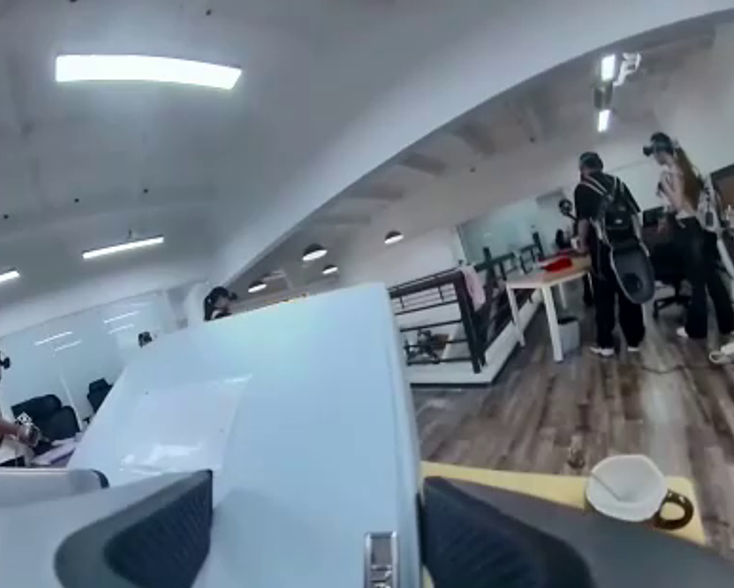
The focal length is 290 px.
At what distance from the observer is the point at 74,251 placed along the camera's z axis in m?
3.469

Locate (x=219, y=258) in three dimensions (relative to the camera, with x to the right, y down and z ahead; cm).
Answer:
(-288.4, -76.4, 519.2)

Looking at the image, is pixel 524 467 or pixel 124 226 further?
pixel 124 226

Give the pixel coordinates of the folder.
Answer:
[270, 416]

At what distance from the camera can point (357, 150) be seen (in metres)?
2.871

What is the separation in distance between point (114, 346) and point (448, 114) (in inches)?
228.22

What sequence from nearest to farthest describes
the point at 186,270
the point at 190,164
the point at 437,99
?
the point at 437,99
the point at 190,164
the point at 186,270

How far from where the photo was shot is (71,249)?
11.221ft

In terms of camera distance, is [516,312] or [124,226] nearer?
[516,312]

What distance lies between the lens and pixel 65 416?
1444 mm

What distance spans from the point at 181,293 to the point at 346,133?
429.8 cm

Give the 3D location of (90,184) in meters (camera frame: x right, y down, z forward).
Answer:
(-3.789, -1.741, 2.861)

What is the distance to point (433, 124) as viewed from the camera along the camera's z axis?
7.730 ft

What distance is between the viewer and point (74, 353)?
3.224 meters

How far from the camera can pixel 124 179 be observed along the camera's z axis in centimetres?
319.7

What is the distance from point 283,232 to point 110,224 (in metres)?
3.190

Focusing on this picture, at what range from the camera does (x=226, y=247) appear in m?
4.893

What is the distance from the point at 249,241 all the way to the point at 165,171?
67.92 inches
